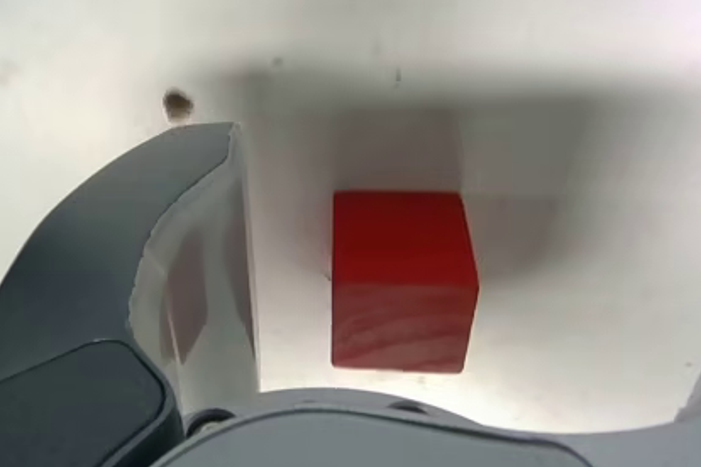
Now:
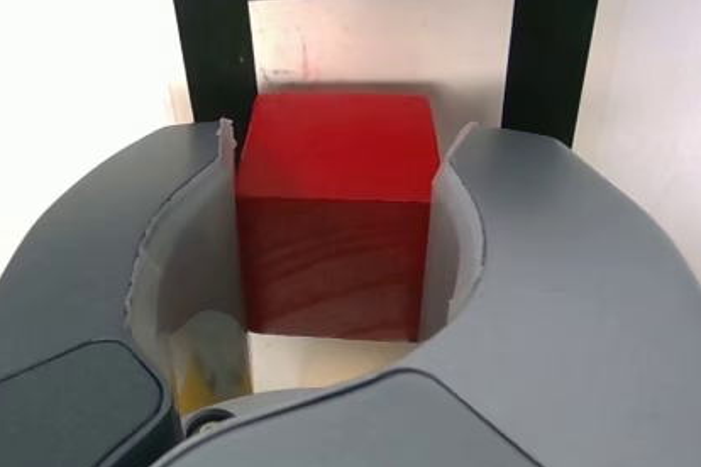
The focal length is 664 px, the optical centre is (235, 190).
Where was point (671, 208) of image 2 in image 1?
out of view
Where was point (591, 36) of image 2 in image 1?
out of view
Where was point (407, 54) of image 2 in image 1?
out of view
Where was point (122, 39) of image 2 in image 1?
out of view
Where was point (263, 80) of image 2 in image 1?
out of view
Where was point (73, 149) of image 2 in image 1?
out of view
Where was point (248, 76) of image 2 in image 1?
out of view
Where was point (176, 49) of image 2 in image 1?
out of view
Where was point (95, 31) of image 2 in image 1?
out of view
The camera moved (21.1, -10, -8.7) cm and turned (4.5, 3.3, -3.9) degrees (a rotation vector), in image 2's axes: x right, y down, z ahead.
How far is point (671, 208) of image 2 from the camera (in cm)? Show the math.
Same point in image 1: out of view, so can't triangulate
Depth by eye ≈ 17.5 cm
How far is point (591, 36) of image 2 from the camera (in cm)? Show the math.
Same point in image 1: out of view, so can't triangulate
Depth by eye ≈ 15.3 cm
